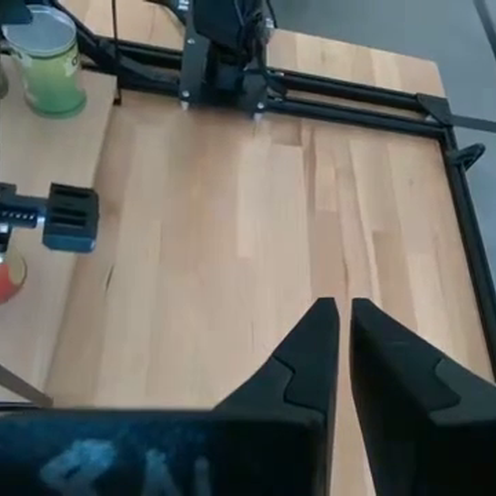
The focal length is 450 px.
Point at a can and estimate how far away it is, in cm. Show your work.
Pixel: (42, 40)
Edges: (19, 71), (78, 51)
Size in the image = sqrt((78 - 19)^2 + (71 - 51)^2) = 62 px
True size ≈ 6.3 cm
Depth = focal length * true size / size in the image = 450 * 6.3 / 62 = 45.7 cm
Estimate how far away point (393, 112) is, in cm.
74.7
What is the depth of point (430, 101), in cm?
75.6
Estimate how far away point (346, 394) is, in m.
0.52
